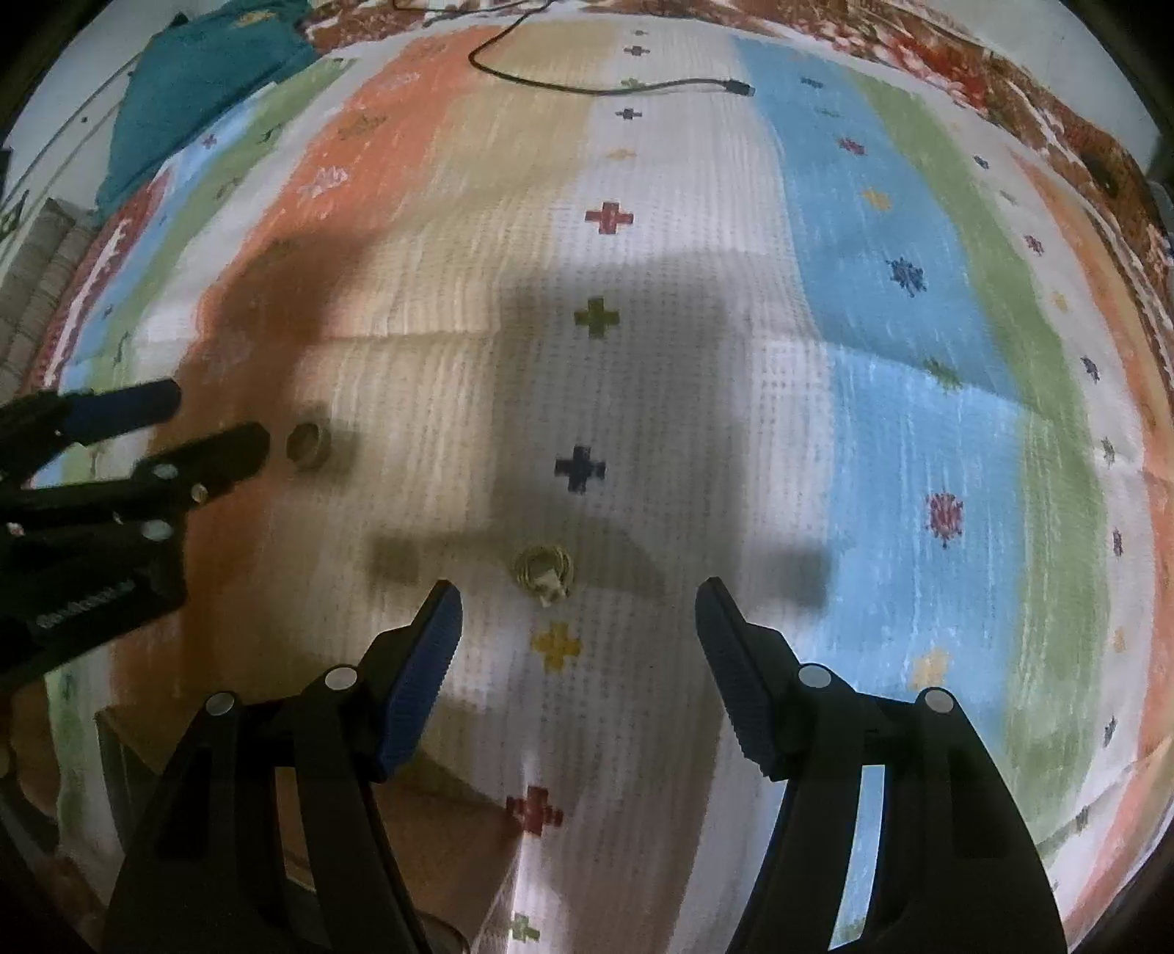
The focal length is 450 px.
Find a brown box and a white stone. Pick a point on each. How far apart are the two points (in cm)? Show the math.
Brown box: pixel (412, 808), depth ≈ 11.5 cm
White stone: pixel (544, 569), depth ≈ 13.7 cm
Difference across the image ≈ 9.5 cm
Depth difference = 13.7 − 11.5 = 2.2 cm
Total distance = √(difference across the image² + depth difference²) = √(9.5² + 2.2²) = 9.8 cm
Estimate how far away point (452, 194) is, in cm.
18.6
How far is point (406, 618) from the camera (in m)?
0.135
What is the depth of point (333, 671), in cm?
7.4
